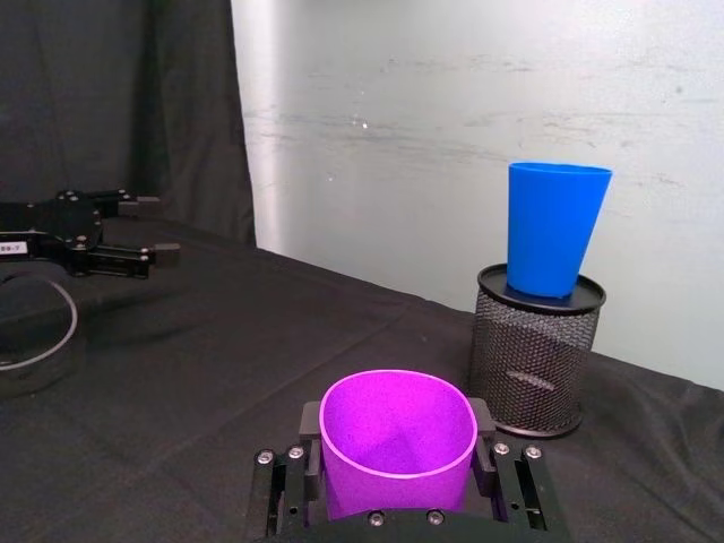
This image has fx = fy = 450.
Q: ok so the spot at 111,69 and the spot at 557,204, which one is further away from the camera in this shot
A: spot at 111,69
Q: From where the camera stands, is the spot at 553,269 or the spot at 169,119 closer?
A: spot at 553,269
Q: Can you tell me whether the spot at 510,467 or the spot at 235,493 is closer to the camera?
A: spot at 510,467
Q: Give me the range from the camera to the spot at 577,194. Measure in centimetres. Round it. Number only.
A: 26
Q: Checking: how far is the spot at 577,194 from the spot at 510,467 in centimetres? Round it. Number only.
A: 18
